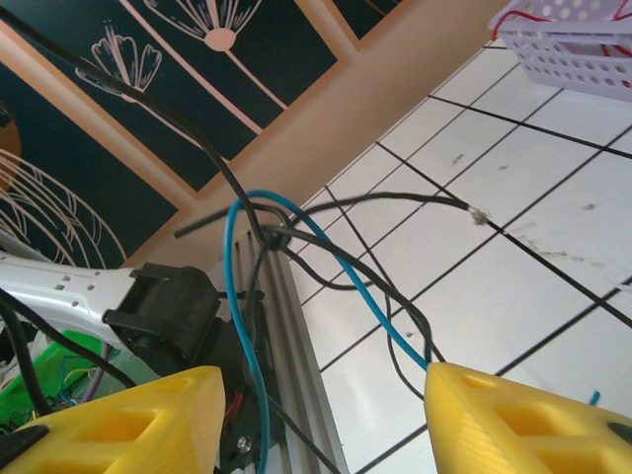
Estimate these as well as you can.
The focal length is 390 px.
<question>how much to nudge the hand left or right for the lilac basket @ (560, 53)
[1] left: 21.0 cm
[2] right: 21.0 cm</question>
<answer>2</answer>
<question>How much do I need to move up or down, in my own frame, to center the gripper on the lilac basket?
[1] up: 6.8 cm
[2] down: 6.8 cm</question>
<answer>1</answer>
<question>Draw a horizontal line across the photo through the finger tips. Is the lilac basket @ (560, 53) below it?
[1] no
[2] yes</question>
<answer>1</answer>
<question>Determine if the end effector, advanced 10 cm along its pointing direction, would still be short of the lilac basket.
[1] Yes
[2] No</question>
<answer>1</answer>
